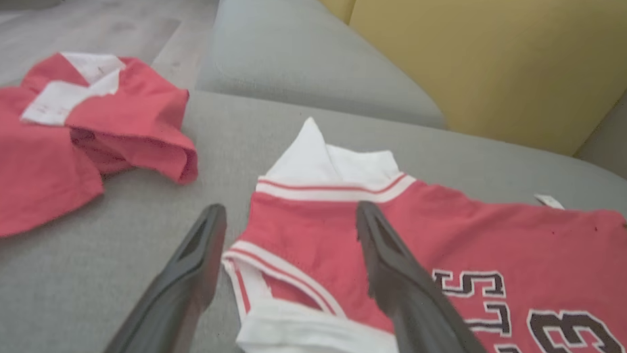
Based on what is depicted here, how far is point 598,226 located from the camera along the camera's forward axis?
1.247 feet

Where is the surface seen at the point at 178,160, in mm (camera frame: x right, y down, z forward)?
(-104, -12, 251)

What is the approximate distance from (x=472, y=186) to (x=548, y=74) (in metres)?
0.468

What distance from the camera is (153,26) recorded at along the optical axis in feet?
6.335

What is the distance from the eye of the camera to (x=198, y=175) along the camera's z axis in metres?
0.278

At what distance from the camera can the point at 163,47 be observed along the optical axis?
165.4 cm

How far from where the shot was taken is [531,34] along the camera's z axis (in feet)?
2.207

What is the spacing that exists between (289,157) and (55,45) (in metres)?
1.588

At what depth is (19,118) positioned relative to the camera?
220 mm

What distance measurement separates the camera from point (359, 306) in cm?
21.9

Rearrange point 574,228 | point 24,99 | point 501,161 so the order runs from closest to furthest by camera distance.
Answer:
point 24,99 < point 574,228 < point 501,161

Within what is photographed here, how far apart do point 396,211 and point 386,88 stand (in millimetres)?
522

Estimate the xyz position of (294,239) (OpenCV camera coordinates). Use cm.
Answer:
(-1.4, 4.7, 24.7)

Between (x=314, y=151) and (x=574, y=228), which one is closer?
(x=314, y=151)

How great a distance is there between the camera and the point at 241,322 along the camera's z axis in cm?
19.0

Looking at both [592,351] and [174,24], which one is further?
[174,24]

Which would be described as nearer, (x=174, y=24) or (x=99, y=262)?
(x=99, y=262)

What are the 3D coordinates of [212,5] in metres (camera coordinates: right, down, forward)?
(-0.885, -1.513, 2.877)

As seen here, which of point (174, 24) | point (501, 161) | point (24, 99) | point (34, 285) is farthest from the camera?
point (174, 24)

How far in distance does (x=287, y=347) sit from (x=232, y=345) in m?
0.031

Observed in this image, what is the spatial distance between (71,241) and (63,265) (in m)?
0.018

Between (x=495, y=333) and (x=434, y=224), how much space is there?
9.2cm

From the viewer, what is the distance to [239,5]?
114.5cm
